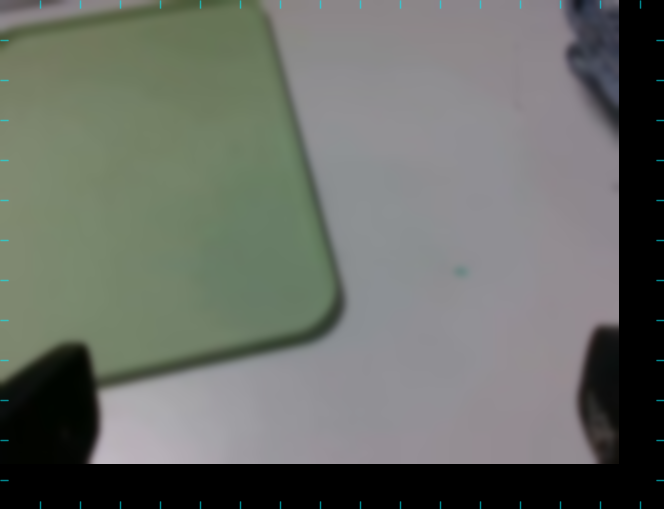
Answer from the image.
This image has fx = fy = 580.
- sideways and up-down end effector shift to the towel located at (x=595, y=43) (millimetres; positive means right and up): (204, 35)
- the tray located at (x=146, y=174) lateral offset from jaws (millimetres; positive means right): -137
